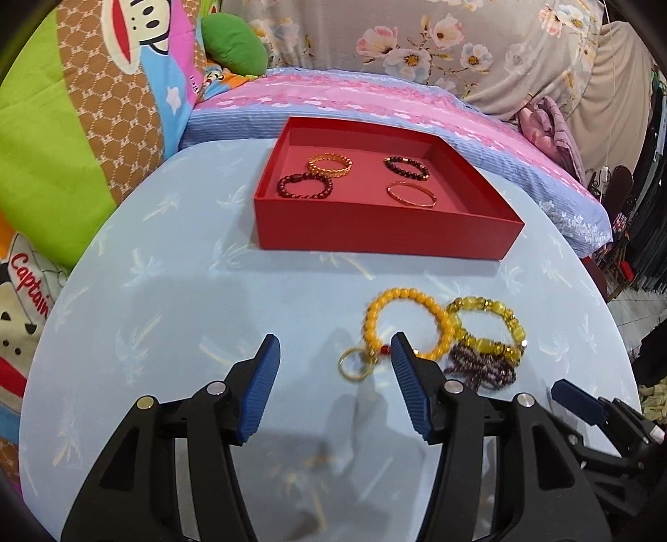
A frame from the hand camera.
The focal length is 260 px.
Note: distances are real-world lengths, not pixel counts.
* **d(the spot at pixel (535, 162), the spot at pixel (462, 124)):** 25 cm.
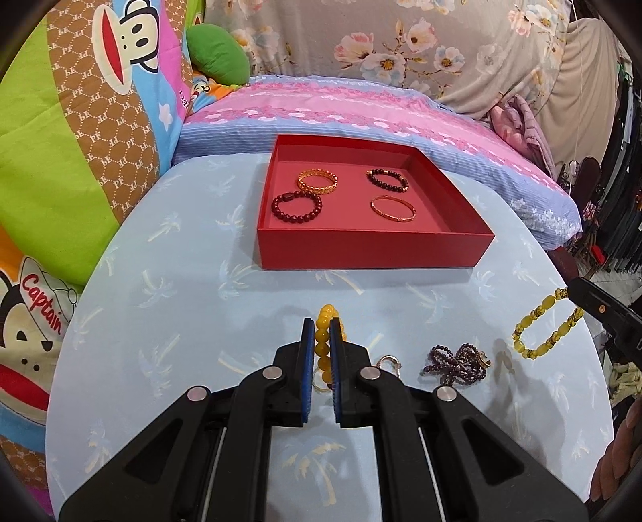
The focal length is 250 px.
* **d(the spot at pixel (299, 204), the spot at pixel (496, 388)):** 29 cm.
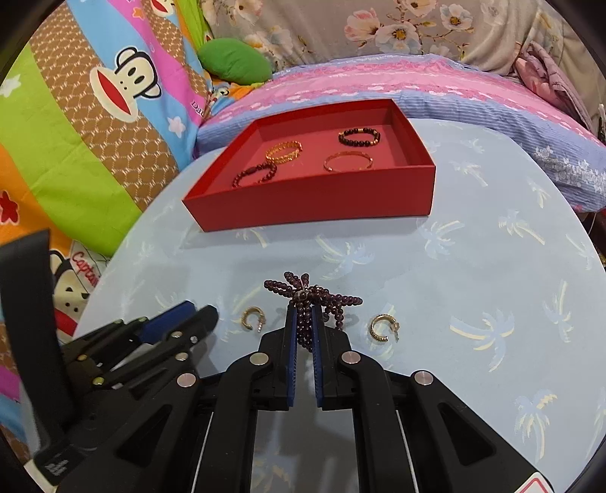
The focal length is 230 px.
* **d(the spot at pixel (150, 360), the spot at pixel (336, 369)):** 9 cm.
